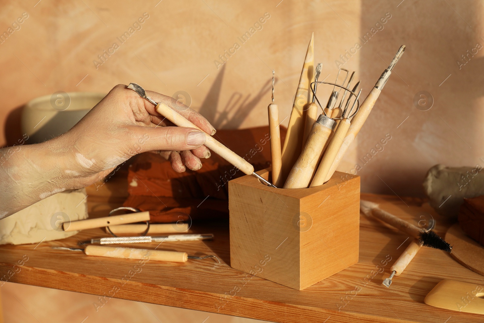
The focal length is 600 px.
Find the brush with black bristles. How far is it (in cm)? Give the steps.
Location: (405, 226)
Edge pixels: (359, 203), (451, 250)
Span in the image = √((451 - 359)² + (250 - 203)²) = 103 px
Real span ≈ 12.1 cm
Depth = focal length × real span / span in the image = 600 × 12.1 / 103 = 70.5 cm
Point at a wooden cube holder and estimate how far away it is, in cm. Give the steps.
Location: (294, 228)
Edge pixels: (230, 231), (359, 226)
Span in the image = √((359 - 230)² + (231 - 226)²) = 129 px
Real span ≈ 13.2 cm
Depth = focal length × real span / span in the image = 600 × 13.2 / 129 = 61.4 cm
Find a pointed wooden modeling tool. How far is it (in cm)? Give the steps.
Location: (298, 114)
Edge pixels: (285, 179), (312, 34)
Span in the image = √((312 - 285)² + (179 - 34)²) = 147 px
Real span ≈ 16.2 cm
Depth = focal length × real span / span in the image = 600 × 16.2 / 147 = 66.1 cm
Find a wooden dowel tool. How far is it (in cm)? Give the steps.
Location: (135, 254)
Edge pixels: (52, 248), (219, 261)
Span in the image = √((219 - 52)² + (261 - 248)²) = 168 px
Real span ≈ 18.9 cm
Depth = focal length × real span / span in the image = 600 × 18.9 / 168 = 67.5 cm
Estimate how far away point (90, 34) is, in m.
0.96
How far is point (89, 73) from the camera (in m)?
0.97
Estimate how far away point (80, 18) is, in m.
0.96
